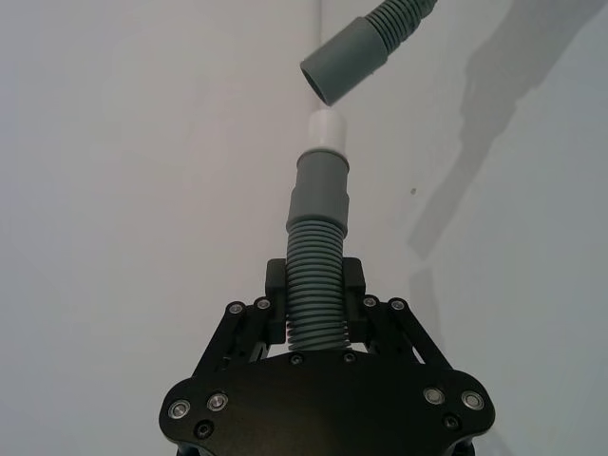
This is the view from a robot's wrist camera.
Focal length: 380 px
Prompt: Say the depth of pixel column 432, row 421. [mm] Reply in plain English.
Response: The depth is 88 mm.

Prompt: Please estimate how far pixel column 381, row 381 lies from pixel column 42, row 271. [mm] Reply in plain English.
Response: About 392 mm apart.

Prompt: Is it pixel column 583, row 215 or pixel column 42, row 271 that's closer to the camera? Reply in plain English.
Response: It looks like pixel column 583, row 215 is nearer.

Prompt: Say the depth of pixel column 570, row 344. [mm] Reply in plain English.
Response: 166 mm, roughly.

Prompt: Guess how far pixel column 381, row 381 is from the lens. [mm] Reply in plain English.
Response: It's roughly 97 mm from the lens.

Prompt: Which is the more distant of pixel column 170, row 419 and pixel column 32, row 59? Reply in plain English.
Response: That's pixel column 32, row 59.

Prompt: Taking depth into account, what's the distance between pixel column 432, row 421 and pixel column 32, row 59? [mm] Reply in plain English.
Response: Close to 568 mm.

Prompt: How far is pixel column 170, row 419 to pixel column 583, row 215? [mm] Reply in plain English.
Response: Straight line: 197 mm.

